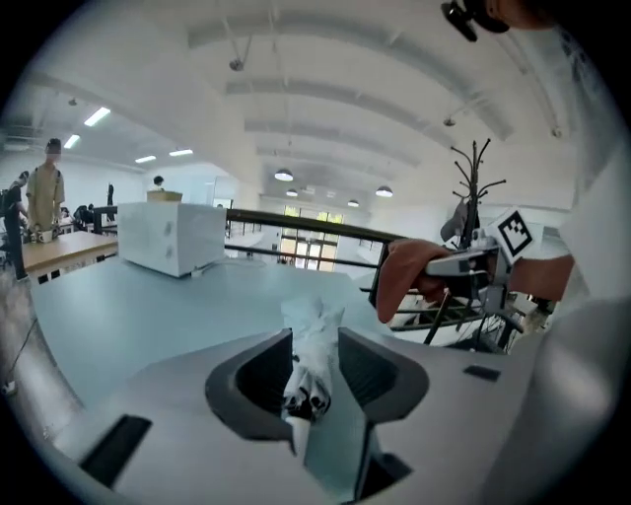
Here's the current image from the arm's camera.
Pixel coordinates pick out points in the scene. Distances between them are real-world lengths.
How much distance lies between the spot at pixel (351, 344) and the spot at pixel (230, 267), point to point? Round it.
68 centimeters
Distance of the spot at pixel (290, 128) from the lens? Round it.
346 centimeters
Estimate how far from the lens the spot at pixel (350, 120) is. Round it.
299 centimeters
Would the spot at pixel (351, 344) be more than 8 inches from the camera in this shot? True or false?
False
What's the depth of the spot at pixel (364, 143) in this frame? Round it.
363 centimeters
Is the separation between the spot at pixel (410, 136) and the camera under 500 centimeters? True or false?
True
